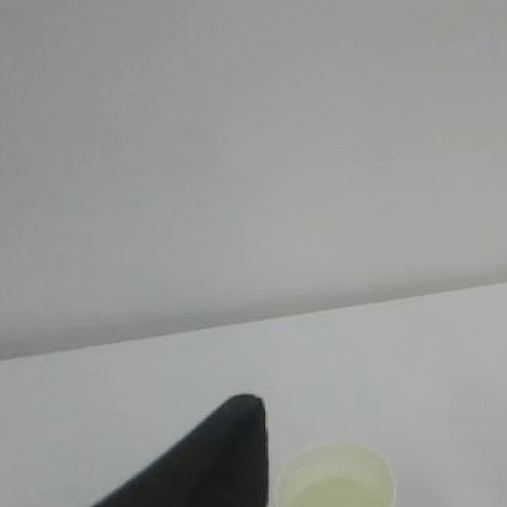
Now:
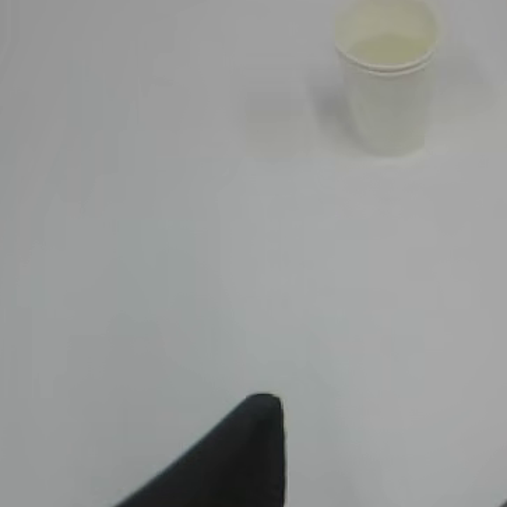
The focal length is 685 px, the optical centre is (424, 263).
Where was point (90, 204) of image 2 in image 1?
out of view
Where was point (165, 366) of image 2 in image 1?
out of view
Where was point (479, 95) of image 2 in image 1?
out of view
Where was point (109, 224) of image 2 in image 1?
out of view
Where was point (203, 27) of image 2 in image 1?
[141, 445]
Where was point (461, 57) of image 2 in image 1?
[421, 484]
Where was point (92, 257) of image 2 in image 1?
out of view
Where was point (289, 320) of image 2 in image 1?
out of view
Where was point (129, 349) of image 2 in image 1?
out of view
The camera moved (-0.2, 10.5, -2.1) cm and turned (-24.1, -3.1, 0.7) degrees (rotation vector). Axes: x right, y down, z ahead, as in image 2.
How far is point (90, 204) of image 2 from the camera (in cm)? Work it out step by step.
Match in image 1: out of view, so can't triangulate
Depth ≈ 45.5 cm
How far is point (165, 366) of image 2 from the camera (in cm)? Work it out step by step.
Match in image 1: out of view, so can't triangulate
Depth ≈ 38.8 cm
